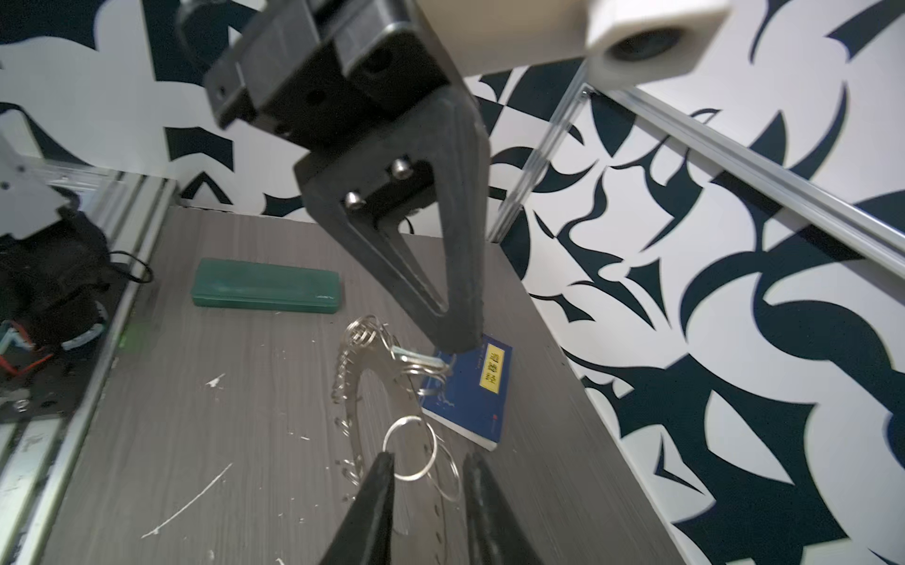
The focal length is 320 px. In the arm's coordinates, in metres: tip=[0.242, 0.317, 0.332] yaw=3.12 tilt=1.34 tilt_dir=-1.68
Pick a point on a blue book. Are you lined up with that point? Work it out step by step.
Blue book: pixel (470, 391)
Where the gripper would land if it went straight down: below the picture
Error right in the picture ≈ 0.180 m
Error up in the picture ≈ 0.233 m
Picture right, in the arm's axes = (cos(yaw), sin(yaw)) = (cos(3.12), sin(3.12)) = (-1.000, 0.022)
Picture up, in the arm's axes = (-sin(yaw), cos(yaw)) = (-0.022, -1.000)
Move = error right * picture right + error up * picture up = 0.180 * (-1.000, 0.022) + 0.233 * (-0.022, -1.000) = (-0.185, -0.229) m
Target = tip + move = (0.242, 0.317) + (-0.185, -0.229) = (0.057, 0.088) m
Length of the move = sqrt((-0.185)^2 + (-0.229)^2) = 0.294 m
Lined up (within 0.02 m)? 0.294 >= 0.02, so no
